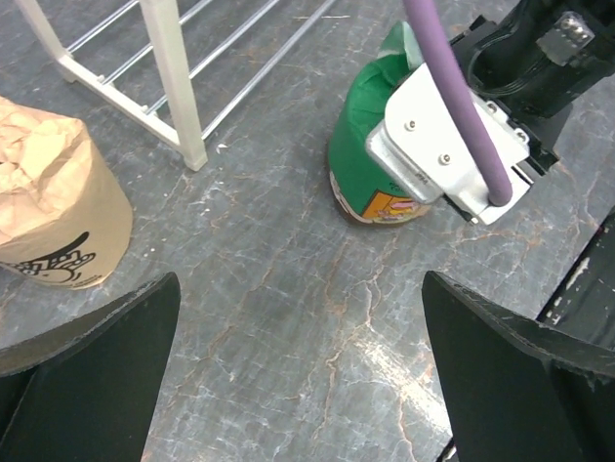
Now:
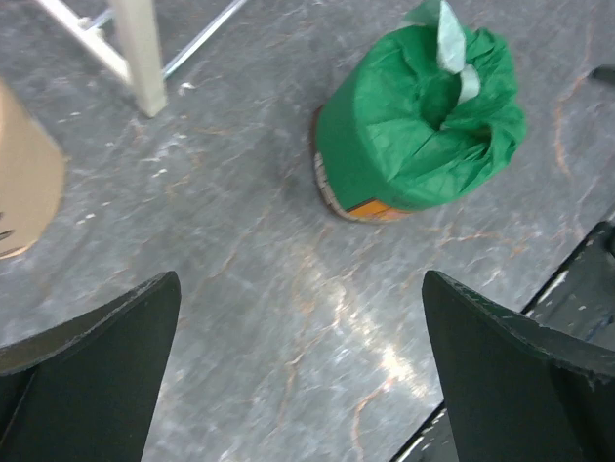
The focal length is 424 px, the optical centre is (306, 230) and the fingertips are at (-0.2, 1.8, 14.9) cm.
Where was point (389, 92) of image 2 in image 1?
[374, 100]
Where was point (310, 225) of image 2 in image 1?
[334, 240]
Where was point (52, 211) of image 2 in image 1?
[124, 247]
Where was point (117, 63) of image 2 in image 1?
[169, 133]
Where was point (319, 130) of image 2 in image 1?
[330, 155]
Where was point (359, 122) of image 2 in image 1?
[353, 124]
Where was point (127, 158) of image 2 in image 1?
[179, 204]
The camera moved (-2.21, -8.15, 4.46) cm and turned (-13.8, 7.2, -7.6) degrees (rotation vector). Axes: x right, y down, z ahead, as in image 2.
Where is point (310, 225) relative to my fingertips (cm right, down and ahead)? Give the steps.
Same point in image 1: (334, 240)
Lens distortion: small
Corrected for the turn = (334, 240) rotated by (13.8, -7.2, 7.6) degrees = (286, 137)
Shift in y = 137 − 225 = -88 px
Pixels from centre = 137 − 230 = -93 px
Depth = (focal length × move down − pixels from centre × move ahead) / shift = (424 × (-8.15) − (-93) × 4.46) / (-88) = (-3455.6 − (-414.78)) / (-88) = -3040.82 / (-88) = 34.6 cm
Right of the camera = (x − centre x) × depth / focal length = (310 − 306) × 34.6 / 424 = 0.3 cm
Down from the camera = (y − centre y) × depth / focal length = (225 − 230) × 34.6 / 424 = -0.4 cm
Offset = (right, down, depth) − fingertips = (0.3, -0.4, 34.6) − (-0.2, 1.8, 14.9) = (0.5, -2.2, 19.7) cm
Is that point where the fingertips would close? no
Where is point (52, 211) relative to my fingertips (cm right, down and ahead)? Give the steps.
Same point in image 1: (124, 247)
Lens distortion: small
Corrected for the turn = (124, 247) rotated by (13.8, -7.2, 7.6) degrees = (57, 111)
Shift in y = 111 − 211 = -100 px
Pixels from centre = 111 − 230 = -119 px
Depth = (focal length × move down − pixels from centre × move ahead) / shift = (424 × (-8.15) − (-119) × 4.46) / (-100) = (-3455.6 − (-530.74)) / (-100) = -2924.86 / (-100) = 29.2 cm
Right of the camera ≈ -17.7 cm
Down from the camera ≈ -1.3 cm
Offset = (right, down, depth) − fingertips = (-17.7, -1.3, 29.2) − (-0.2, 1.8, 14.9) = (-17.5, -3.1, 14.3) cm
Is that point where the fingertips would close? no
